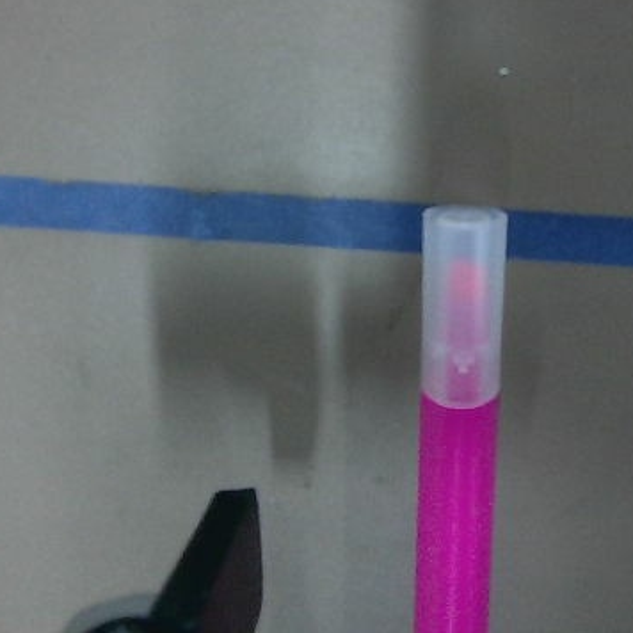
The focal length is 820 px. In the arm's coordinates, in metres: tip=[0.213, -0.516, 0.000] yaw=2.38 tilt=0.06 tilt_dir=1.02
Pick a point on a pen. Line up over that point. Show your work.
Pen: at (464, 237)
Spot straight below the gripper: (497, 486)
Error right in the image ≈ -0.007 m
Error up in the image ≈ 0.053 m
Image right, in the arm's axes = (cos(yaw), sin(yaw)) = (cos(2.38), sin(2.38)) = (-0.724, 0.690)
Image up, in the arm's axes = (-sin(yaw), cos(yaw)) = (-0.690, -0.724)
Move = error right × image right + error up × image up = -0.007 × (-0.724, 0.690) + 0.053 × (-0.690, -0.724) = (-0.032, -0.043) m
New position = tip + move = (0.213, -0.516) + (-0.032, -0.043) = (0.181, -0.559) m
Distance to move = √((-0.032)² + (-0.043)²) = 0.054 m
Lined up already (within 0.02 m)? 0.054 ≥ 0.02, so no
